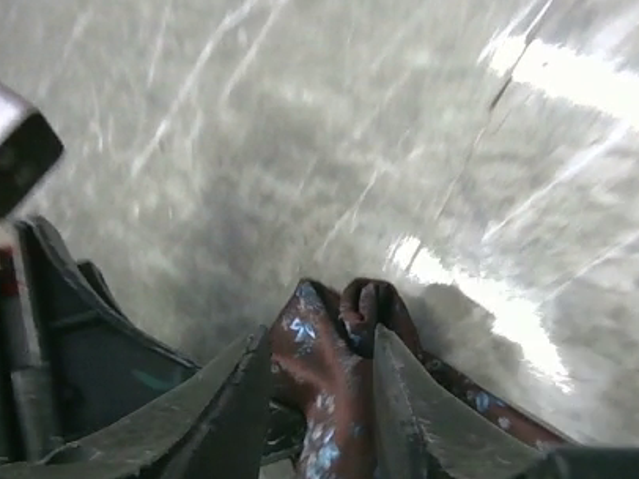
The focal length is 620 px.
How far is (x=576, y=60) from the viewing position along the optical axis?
193 mm

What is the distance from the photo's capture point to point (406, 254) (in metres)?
0.230

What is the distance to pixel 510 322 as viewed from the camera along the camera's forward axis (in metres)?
0.200

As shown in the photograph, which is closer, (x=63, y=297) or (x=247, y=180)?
(x=63, y=297)

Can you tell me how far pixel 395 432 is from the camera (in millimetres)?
97

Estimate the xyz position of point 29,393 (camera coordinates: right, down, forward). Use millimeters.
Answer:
(-91, 48, 193)

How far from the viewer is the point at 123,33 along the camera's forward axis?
0.388 meters

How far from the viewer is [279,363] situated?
21.8 cm

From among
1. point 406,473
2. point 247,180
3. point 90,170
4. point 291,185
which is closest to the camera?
point 406,473

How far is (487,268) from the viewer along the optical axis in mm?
208

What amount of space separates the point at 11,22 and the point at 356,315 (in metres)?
0.449

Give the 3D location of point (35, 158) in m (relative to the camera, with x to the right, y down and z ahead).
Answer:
(-0.113, -0.032, 0.251)

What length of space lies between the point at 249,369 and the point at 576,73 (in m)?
0.141

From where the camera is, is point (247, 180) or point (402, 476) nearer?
point (402, 476)

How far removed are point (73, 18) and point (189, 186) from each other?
19.6cm

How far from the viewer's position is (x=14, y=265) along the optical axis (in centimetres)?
21.5

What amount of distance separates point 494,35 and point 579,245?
79 millimetres

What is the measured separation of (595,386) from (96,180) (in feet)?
1.058

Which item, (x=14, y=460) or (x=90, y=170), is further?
(x=90, y=170)

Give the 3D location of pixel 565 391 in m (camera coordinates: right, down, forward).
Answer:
(0.076, 0.047, 0.185)

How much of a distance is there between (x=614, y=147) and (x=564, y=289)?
45mm

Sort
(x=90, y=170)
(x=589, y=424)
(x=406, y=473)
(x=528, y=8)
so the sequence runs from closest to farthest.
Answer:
1. (x=406, y=473)
2. (x=589, y=424)
3. (x=528, y=8)
4. (x=90, y=170)

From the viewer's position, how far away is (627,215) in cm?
17.8
